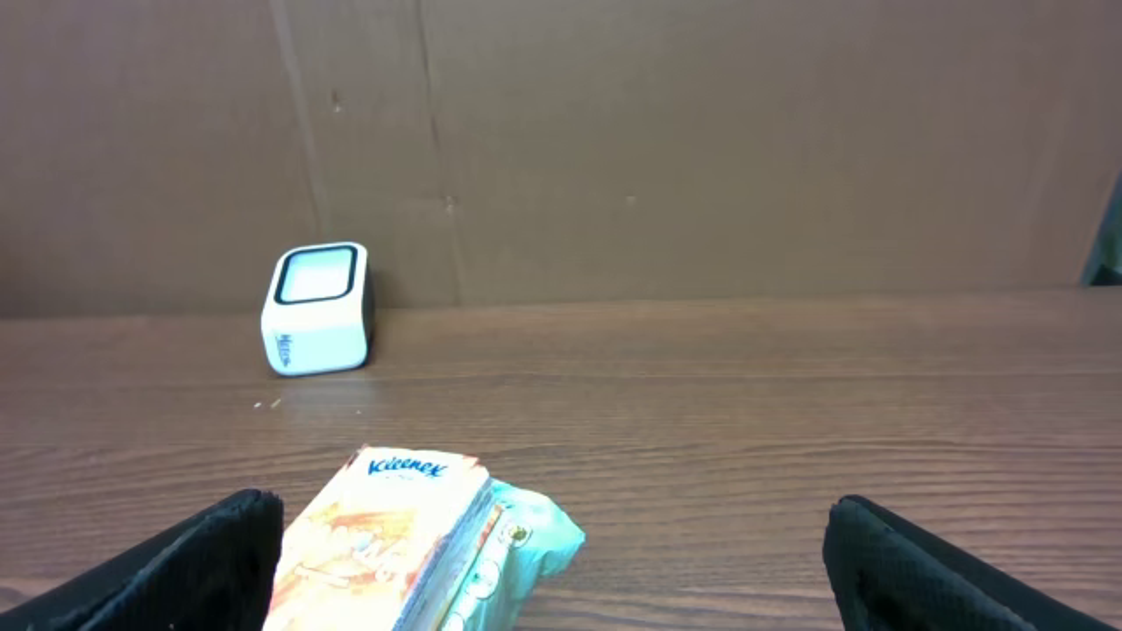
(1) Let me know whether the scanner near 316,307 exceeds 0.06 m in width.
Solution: Yep.
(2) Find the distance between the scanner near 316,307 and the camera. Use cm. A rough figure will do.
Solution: 51 cm.
